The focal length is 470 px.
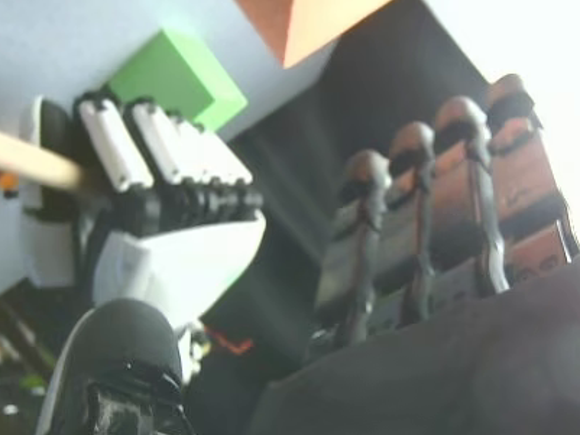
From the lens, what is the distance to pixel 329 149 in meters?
0.852

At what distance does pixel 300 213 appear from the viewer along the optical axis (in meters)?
0.849

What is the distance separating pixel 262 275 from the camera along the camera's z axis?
0.846m

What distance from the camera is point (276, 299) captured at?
0.837 metres

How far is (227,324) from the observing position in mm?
844
